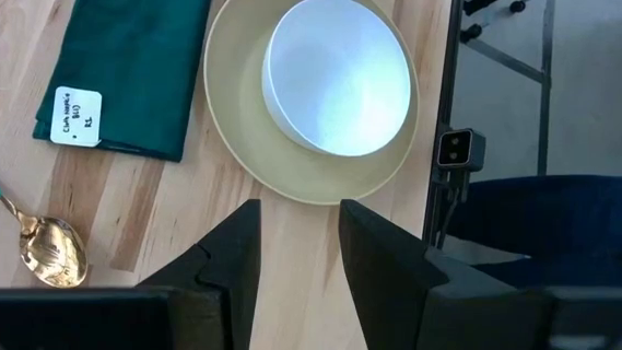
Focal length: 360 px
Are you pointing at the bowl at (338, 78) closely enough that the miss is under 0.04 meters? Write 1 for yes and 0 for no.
0

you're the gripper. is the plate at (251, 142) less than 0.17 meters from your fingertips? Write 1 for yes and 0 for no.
0

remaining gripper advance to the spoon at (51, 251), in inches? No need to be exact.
Looks like 5 inches.

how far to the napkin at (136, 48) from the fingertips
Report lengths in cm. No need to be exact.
Around 29 centimeters to the napkin at (136, 48).

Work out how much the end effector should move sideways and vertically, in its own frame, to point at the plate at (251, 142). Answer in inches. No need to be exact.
It's 1 inch left and 2 inches down in the gripper's frame.

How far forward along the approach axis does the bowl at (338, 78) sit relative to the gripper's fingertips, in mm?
About 314 millimeters.

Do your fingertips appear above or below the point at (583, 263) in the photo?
In the photo, the fingertips are above the point at (583, 263).

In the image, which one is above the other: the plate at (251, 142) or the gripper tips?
In the image, the plate at (251, 142) is above the gripper tips.

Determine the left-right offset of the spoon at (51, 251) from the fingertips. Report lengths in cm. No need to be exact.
From here, 19 centimeters left.

